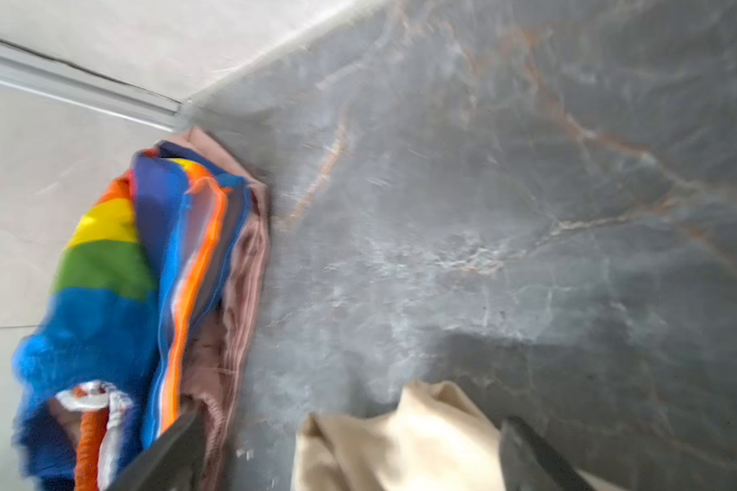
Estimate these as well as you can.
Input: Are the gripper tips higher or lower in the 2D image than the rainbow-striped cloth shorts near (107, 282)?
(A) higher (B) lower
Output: B
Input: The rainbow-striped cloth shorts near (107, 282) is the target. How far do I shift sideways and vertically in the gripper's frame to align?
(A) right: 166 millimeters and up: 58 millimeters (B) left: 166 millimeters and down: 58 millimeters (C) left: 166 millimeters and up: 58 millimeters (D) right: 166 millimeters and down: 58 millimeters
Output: B
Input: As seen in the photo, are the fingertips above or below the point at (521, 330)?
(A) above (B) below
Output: B
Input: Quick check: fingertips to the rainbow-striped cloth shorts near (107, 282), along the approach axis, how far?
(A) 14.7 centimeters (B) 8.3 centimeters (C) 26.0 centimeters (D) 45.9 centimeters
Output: A
